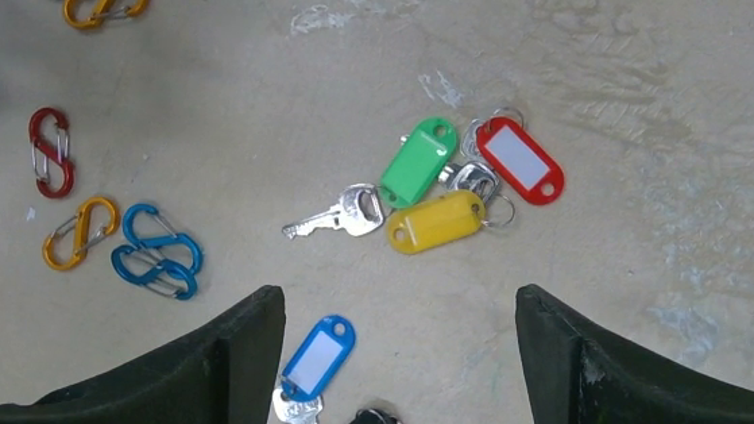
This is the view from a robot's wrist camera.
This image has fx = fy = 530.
**Question:** A scan reads the image's pixels row by row starting from the top. Which does it reach first, the red tag near (506, 145) or the blue-tagged key near (329, 343)?
**Answer:** the red tag

**Question:** If you nudge a selection box from the red tag near (506, 145) to the blue-tagged key near (329, 343) on this image using arrow keys, do you press left or right?
**Answer:** left

**Question:** In a horizontally flipped copy of this photo, which side of the green tag near (413, 170) would the silver key near (293, 413) be on: left or right?
**Answer:** right

**Question:** Along the camera's left-right direction, which way would the red tag near (506, 145) have to move to get closer to the blue-tagged key near (329, 343): left or right?
**Answer:** left

**Question:** Suppose the silver key near (293, 413) is dragged straight away from the green tag near (413, 170). Which way does it move in the camera's view, left or right?
**Answer:** left

